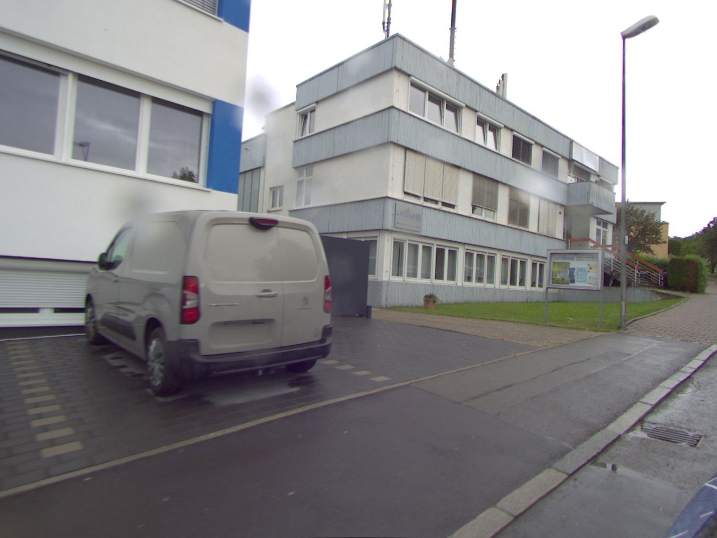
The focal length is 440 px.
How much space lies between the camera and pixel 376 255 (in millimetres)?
17286

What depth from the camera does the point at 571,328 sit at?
10802 mm

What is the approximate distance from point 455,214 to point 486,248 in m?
3.02

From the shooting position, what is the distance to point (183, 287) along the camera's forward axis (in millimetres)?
3986

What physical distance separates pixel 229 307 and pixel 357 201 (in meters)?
14.2

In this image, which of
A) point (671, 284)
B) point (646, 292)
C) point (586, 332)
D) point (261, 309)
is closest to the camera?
point (261, 309)

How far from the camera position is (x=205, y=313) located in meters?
3.88

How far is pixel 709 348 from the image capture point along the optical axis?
838 centimetres

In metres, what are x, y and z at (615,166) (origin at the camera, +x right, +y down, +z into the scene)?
(18.30, -6.99, 31.34)

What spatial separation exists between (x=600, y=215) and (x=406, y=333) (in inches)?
1057

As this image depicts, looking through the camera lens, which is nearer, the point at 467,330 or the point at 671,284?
the point at 467,330

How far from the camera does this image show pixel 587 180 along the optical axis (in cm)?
2585

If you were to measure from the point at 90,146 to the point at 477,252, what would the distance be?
15781 mm

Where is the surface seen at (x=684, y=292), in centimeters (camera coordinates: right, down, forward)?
(1690, 115, 2295)

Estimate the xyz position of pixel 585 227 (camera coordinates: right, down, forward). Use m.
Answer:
(15.25, -2.68, 29.63)

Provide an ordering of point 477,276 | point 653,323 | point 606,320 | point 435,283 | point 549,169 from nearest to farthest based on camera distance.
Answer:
point 653,323, point 606,320, point 435,283, point 477,276, point 549,169

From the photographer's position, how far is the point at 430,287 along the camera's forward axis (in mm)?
18385

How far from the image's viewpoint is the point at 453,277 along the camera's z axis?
20.1 meters

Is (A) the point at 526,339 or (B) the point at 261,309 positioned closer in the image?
(B) the point at 261,309

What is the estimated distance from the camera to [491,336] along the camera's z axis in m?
8.50

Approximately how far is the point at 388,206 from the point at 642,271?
18936 millimetres

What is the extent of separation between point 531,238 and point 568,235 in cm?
840

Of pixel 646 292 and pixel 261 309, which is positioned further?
pixel 646 292
